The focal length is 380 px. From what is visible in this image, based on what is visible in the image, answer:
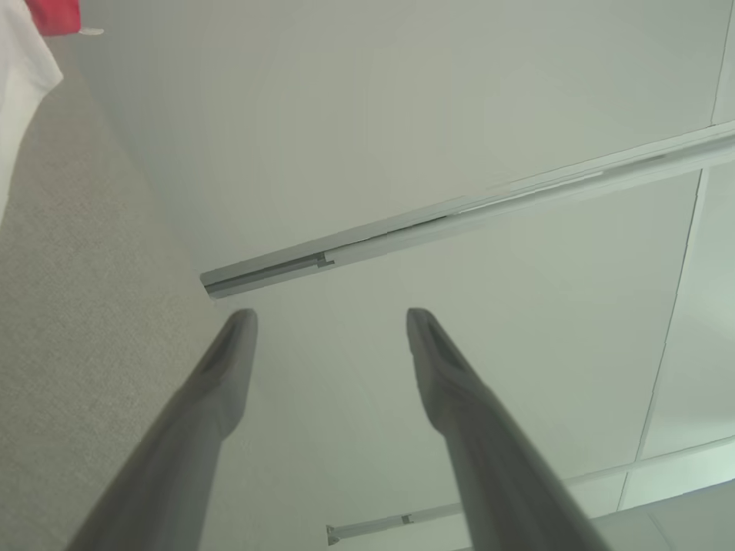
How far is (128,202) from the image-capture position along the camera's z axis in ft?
0.985

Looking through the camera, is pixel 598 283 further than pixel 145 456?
Yes

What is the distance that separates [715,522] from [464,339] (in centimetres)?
96.2

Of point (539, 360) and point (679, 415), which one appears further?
point (679, 415)

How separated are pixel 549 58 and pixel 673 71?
16.4 cm

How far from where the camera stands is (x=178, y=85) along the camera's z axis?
0.426 meters

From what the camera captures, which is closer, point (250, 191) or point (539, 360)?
point (250, 191)

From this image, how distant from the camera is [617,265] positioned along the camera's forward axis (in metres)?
0.621

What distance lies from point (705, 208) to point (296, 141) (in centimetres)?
60.5

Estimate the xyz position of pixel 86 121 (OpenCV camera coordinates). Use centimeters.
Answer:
(-21.9, -12.0, 27.1)

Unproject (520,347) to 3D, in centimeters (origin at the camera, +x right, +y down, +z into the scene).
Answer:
(26.7, 12.7, 69.4)

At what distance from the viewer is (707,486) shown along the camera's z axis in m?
1.065

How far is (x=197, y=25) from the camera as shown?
1.326 feet

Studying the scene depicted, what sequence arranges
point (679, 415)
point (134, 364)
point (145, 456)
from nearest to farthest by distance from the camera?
point (145, 456)
point (134, 364)
point (679, 415)

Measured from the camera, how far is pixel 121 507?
2.07 inches

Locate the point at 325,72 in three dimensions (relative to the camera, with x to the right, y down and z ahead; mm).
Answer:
(-48, -231, 423)

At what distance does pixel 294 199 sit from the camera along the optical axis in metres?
0.501

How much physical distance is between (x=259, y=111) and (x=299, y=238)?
0.176 meters

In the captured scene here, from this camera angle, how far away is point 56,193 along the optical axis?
8.49 inches

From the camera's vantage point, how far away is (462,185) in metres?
0.519

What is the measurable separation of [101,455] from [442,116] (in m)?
0.463

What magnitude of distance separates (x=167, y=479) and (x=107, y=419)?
0.660ft

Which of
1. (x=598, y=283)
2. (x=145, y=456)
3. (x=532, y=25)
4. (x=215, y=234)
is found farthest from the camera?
(x=598, y=283)
